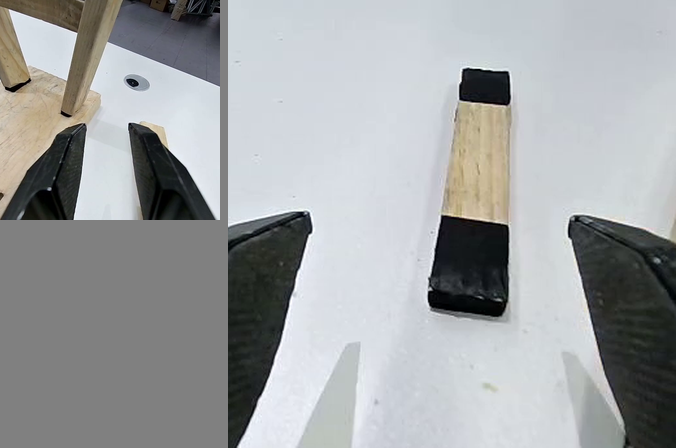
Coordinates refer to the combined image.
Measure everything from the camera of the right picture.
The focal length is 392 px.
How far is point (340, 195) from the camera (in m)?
0.173
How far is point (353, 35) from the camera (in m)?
0.264
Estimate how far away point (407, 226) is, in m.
0.161
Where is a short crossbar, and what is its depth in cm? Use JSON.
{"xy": [478, 194], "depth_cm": 15.9}
